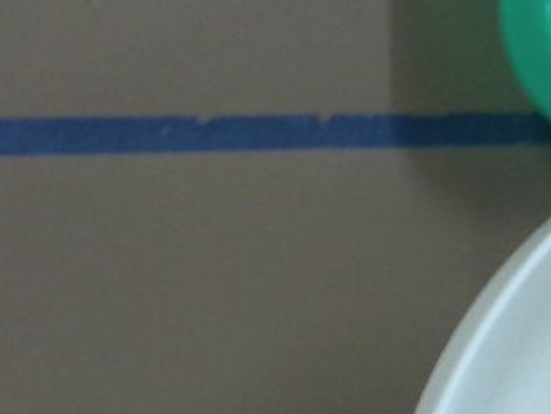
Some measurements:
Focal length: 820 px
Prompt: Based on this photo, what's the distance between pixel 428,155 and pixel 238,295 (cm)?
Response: Roughly 6.6 cm

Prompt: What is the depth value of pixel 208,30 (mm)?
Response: Roughly 217 mm

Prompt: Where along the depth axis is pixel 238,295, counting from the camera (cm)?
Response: Roughly 22.6 cm

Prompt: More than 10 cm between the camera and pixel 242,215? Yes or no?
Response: Yes

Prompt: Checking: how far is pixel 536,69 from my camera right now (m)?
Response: Roughly 0.200 m

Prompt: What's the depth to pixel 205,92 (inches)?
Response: Roughly 8.6 in

